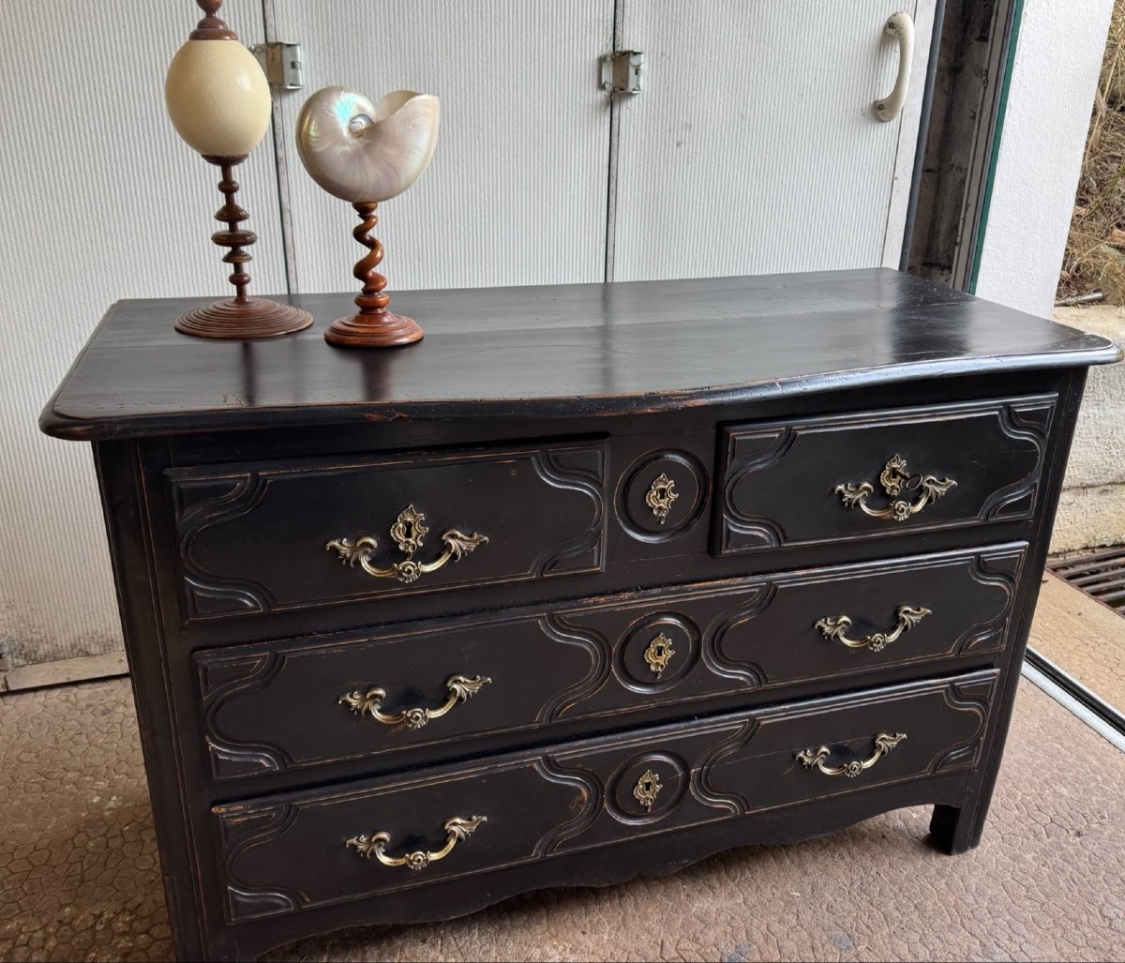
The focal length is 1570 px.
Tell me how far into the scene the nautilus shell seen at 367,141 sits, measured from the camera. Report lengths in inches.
The camera is separated from the nautilus shell seen at 367,141 by 69 inches.
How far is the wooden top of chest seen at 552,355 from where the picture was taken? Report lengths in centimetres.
The range from the camera to the wooden top of chest seen at 552,355 is 181 centimetres.
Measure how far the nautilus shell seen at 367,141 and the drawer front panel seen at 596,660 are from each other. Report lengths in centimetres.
The segment joining the nautilus shell seen at 367,141 and the drawer front panel seen at 596,660 has a length of 65 centimetres.
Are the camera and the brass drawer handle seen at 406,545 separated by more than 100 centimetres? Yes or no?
Yes
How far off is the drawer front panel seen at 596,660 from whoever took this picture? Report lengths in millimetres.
The drawer front panel seen at 596,660 lies at roughly 1845 millimetres from the camera.
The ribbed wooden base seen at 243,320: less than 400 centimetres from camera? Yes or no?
Yes
